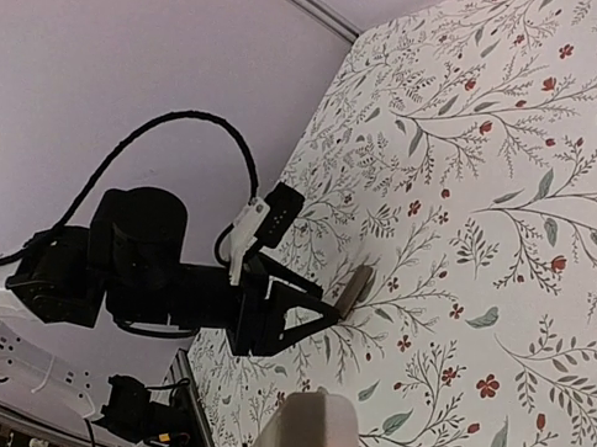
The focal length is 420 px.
How far does the point at (447, 24) lie from the point of view of this shot? Measure in millimetres.
498 millimetres

In this picture, how far from the camera is the point at (577, 190)? Measure in millimetres.
250 millimetres

Distance from camera to the point at (194, 393) minus distance to the point at (496, 404): what is it? Measure in millimetres.
411 millimetres

Find the depth of the point at (186, 296). Measure in millimetres.
340 millimetres

The point at (458, 6) — depth? Measure in millimetres.
494 millimetres

If I drew a straight line from the point at (474, 278) to the point at (577, 190), how long would it be? Measure in millimetres.
103 millimetres

Distance of the point at (474, 278) from the lens? Measure in millimetres.
299 millimetres

Tell me how far it is between the point at (496, 404) and the point at (186, 296). Measure in millimetres.
252 millimetres

